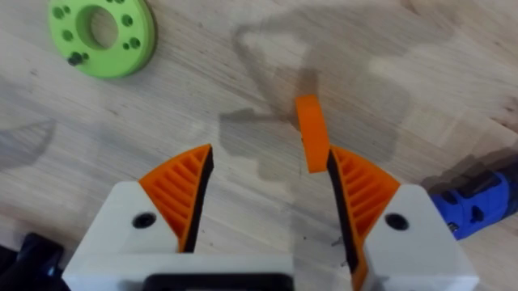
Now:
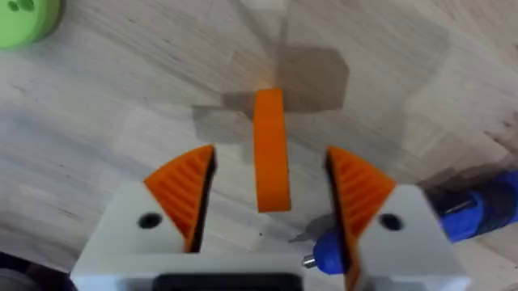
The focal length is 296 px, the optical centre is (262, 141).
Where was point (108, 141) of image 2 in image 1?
[175, 153]
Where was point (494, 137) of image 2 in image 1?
[502, 122]
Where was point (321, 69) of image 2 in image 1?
[344, 75]
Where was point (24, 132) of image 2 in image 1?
[110, 150]
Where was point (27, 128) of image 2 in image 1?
[113, 146]
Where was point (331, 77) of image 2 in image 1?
[353, 81]
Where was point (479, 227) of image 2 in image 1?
[508, 205]
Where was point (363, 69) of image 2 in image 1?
[377, 73]
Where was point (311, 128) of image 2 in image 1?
[341, 127]
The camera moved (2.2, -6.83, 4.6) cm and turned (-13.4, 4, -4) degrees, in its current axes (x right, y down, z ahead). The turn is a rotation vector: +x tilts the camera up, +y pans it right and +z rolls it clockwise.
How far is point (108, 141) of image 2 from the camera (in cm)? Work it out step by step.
Same point in image 1: (175, 153)
Lens distortion: small
Without the rotation = (175, 153) rotated by (13.4, -4, 4) degrees = (152, 75)
Shift in y = 75 − 141 = -66 px
Pixels from centre = 75 − 141 = -66 px
Depth = (focal length × move down − pixels from centre × move ahead) ÷ shift = (296 × (-6.83) − (-66) × 4.6) ÷ (-66) = (-2021.68 − (-303.6)) ÷ (-66) = -1718.08 ÷ (-66) = 26.0 cm
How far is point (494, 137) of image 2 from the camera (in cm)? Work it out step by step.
Same point in image 1: (502, 122)
Lens distortion: small
Without the rotation = (502, 122) rotated by (13.4, -4, 4) degrees = (480, 69)
Shift in y = 69 − 137 = -68 px
Pixels from centre = 69 − 141 = -72 px
Depth = (focal length × move down − pixels from centre × move ahead) ÷ shift = (296 × (-6.83) − (-72) × 4.6) ÷ (-68) = (-2021.68 − (-331.2)) ÷ (-68) = -1690.48 ÷ (-68) = 24.9 cm
